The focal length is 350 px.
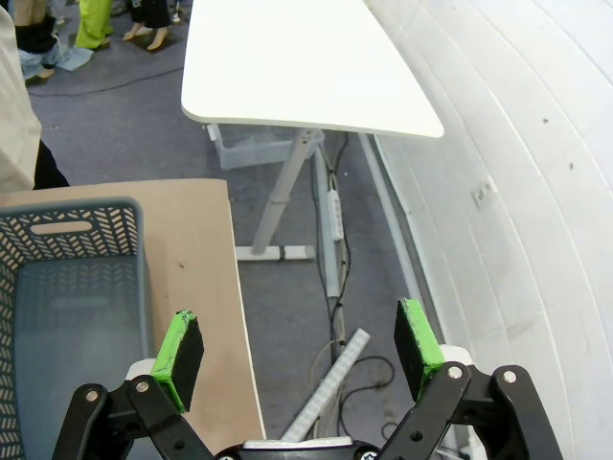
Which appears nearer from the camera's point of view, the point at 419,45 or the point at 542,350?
the point at 542,350

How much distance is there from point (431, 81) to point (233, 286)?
143.6cm

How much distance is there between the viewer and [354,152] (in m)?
1.922

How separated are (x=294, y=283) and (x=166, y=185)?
1.021 meters

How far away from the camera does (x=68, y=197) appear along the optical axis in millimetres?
433

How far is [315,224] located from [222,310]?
122.2cm

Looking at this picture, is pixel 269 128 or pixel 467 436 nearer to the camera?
pixel 467 436

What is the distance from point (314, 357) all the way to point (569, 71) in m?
1.398

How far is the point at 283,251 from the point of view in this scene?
1.492 meters

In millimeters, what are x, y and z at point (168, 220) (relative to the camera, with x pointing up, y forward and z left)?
(25, 466, 196)

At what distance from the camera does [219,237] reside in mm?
477

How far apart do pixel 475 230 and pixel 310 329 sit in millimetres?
775

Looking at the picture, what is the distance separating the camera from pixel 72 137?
4.680 ft

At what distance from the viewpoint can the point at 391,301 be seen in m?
1.540

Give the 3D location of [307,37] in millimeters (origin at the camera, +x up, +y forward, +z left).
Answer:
(524, 809, -2)

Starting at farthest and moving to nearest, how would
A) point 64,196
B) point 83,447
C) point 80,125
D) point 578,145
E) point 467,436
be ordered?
1. point 80,125
2. point 467,436
3. point 578,145
4. point 64,196
5. point 83,447

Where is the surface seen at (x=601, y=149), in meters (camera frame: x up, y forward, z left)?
(0.262, 0.742, -0.866)

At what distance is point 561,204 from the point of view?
0.899 meters

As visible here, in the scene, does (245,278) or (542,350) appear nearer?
(542,350)

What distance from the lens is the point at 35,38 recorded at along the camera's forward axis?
1.273 metres

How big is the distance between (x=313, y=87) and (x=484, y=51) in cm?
89.8

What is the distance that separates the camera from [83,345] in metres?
0.355

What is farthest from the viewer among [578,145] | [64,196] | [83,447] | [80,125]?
[80,125]
